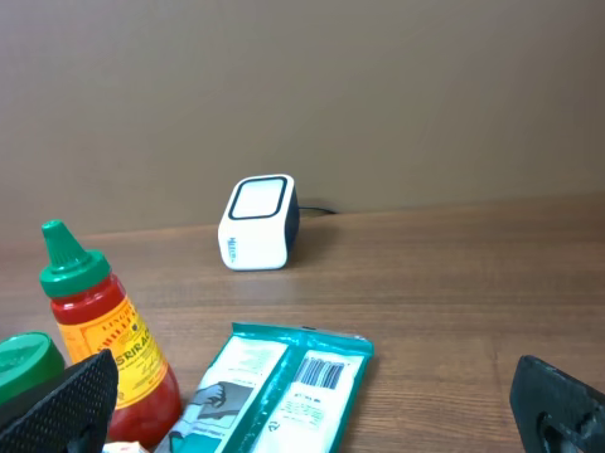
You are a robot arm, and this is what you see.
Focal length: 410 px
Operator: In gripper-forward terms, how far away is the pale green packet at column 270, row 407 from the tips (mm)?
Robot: About 145 mm, forward only.
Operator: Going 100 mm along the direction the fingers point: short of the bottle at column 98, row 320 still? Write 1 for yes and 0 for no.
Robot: 1
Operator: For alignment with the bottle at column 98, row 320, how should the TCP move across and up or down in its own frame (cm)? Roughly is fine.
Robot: It's 14 cm to the left and 9 cm down in the gripper's frame.
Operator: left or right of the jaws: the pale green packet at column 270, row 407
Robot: Pretty sure it's left.
